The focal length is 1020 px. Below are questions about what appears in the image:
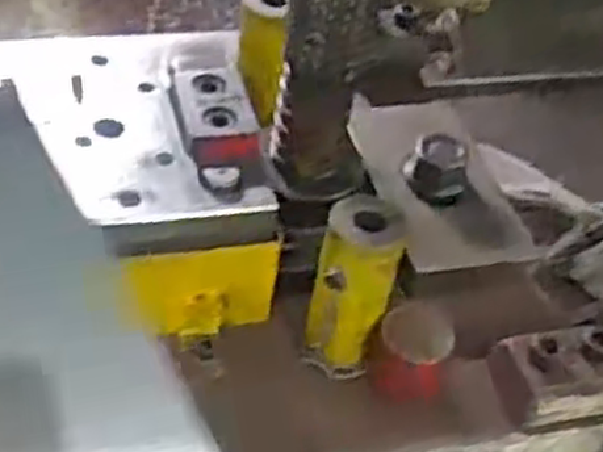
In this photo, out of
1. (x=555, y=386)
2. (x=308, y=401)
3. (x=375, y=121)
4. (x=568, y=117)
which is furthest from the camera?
(x=568, y=117)

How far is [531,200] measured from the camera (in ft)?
2.657

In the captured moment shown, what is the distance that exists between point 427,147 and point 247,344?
16.9 centimetres

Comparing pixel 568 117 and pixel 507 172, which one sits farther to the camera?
pixel 568 117

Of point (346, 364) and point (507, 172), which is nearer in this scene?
point (346, 364)

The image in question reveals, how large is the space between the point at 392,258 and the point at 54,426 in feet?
0.761

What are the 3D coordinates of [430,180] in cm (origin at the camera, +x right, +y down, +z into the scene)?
(8.0, -2.8, 65.1)

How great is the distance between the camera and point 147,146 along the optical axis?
0.554m

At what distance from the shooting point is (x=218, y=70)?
1.961ft

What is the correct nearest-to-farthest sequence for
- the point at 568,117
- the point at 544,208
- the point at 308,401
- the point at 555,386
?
the point at 555,386
the point at 308,401
the point at 544,208
the point at 568,117

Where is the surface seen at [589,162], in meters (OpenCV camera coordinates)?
(0.288, -0.063, 1.056)

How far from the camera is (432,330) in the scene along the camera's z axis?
54.1 cm

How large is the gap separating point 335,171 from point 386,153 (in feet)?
0.272

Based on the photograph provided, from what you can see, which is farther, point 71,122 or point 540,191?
point 540,191

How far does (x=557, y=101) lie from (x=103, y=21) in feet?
2.028

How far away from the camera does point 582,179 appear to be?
3.481 feet

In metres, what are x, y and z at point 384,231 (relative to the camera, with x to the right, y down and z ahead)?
(0.041, 0.003, 0.520)

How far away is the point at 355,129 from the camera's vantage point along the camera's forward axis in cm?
68.9

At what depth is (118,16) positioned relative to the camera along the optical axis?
4.529ft

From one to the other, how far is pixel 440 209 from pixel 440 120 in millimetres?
84

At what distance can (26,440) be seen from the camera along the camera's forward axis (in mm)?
337

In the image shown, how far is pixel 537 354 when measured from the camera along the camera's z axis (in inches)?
21.43

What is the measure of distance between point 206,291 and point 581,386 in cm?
20.3
